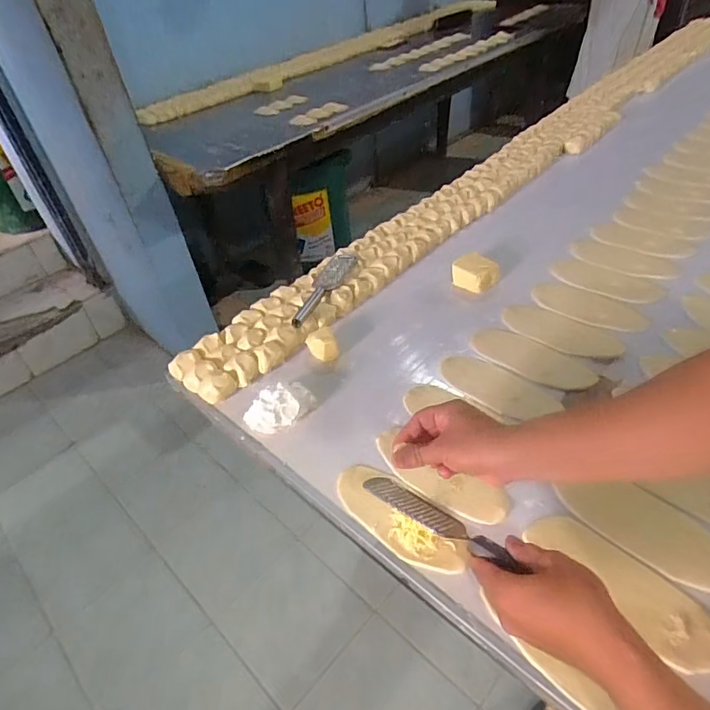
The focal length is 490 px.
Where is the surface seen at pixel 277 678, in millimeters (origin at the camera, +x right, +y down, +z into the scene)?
(-188, 785, 1184)

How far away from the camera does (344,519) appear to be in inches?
23.35

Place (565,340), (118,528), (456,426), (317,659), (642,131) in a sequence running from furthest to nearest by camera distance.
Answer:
(118,528) > (642,131) > (317,659) > (565,340) > (456,426)

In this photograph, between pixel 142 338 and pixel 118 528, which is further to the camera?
pixel 142 338

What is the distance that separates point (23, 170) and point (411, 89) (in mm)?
1613

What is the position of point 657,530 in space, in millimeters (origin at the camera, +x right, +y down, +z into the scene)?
(320, 186, 525)

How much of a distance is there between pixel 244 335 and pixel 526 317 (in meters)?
0.470

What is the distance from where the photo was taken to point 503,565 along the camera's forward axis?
0.434 meters

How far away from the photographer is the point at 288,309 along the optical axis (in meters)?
0.858

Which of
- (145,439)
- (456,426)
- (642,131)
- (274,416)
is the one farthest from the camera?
(145,439)

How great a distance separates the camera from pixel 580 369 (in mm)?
717

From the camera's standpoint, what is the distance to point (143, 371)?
2.167 m

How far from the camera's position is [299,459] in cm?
67.9

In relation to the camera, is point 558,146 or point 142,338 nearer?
point 558,146

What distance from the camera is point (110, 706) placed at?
1.172m

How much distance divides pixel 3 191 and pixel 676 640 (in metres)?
2.749

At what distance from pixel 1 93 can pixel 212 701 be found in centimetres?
199.8

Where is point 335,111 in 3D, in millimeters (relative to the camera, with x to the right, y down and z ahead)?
(-70, -868, 1748)

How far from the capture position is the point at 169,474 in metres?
1.652

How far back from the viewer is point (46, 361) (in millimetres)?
2016

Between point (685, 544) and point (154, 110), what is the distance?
6.815 feet

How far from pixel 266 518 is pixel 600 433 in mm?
1252

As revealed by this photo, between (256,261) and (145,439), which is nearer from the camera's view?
(145,439)
